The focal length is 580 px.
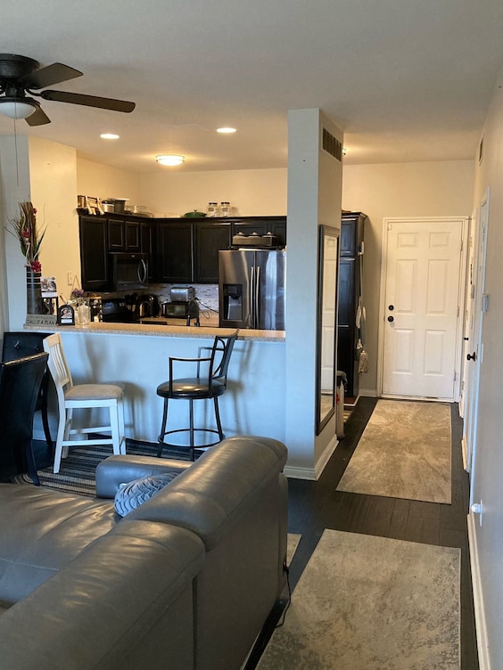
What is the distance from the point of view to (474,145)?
5.16 m

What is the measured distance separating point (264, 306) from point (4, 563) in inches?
167

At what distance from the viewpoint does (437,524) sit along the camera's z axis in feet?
11.3

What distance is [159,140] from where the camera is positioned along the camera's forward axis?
5027 millimetres

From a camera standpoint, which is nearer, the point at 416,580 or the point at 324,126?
the point at 416,580

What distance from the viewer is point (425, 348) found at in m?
6.45

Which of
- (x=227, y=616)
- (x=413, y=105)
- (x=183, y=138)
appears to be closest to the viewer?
(x=227, y=616)

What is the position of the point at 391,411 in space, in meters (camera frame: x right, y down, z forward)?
(1.47, 0.80, 6.02)

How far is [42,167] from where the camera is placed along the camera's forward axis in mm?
5005

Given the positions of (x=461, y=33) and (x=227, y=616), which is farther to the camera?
(x=461, y=33)

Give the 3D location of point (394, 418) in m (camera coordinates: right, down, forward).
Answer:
(1.43, 0.83, 5.75)

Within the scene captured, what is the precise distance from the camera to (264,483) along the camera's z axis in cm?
218

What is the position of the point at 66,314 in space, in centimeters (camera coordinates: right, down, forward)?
(-160, -18, 498)

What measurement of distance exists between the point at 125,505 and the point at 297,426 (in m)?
2.13

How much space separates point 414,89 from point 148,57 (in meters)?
1.57

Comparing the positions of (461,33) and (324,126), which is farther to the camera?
(324,126)

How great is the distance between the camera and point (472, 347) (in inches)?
174

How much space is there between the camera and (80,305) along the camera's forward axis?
502cm

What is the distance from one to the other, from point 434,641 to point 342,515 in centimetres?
121

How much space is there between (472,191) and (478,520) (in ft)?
13.3

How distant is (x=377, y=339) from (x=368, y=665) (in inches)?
183

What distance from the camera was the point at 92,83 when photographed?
3361 mm

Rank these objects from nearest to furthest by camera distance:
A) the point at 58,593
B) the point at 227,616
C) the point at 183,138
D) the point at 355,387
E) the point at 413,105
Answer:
the point at 58,593
the point at 227,616
the point at 413,105
the point at 183,138
the point at 355,387
